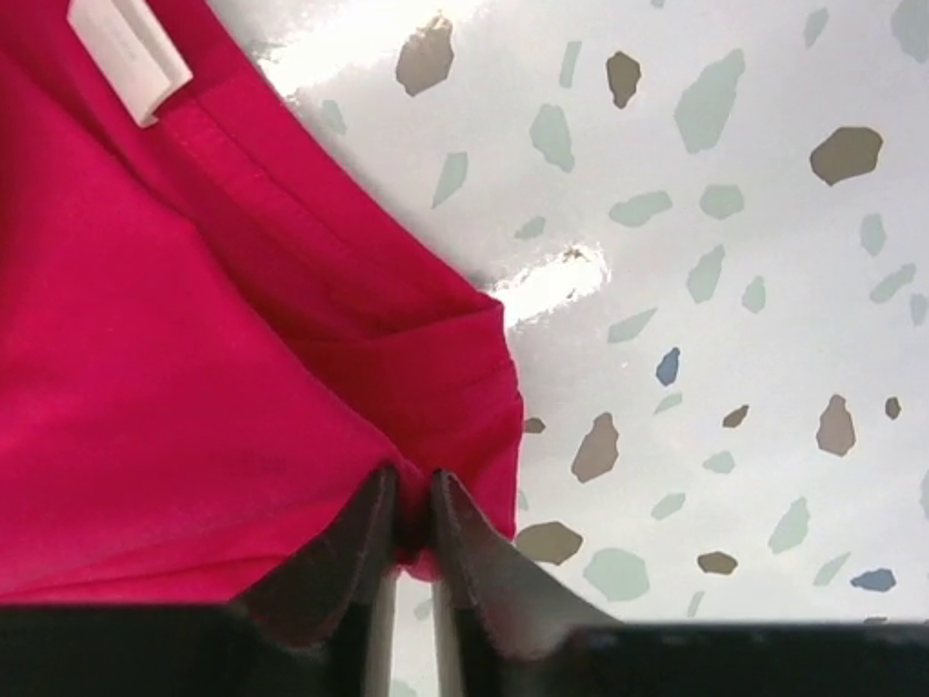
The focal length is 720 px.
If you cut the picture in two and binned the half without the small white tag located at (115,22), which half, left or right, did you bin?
right
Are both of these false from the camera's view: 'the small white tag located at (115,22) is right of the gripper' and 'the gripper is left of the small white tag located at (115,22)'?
yes
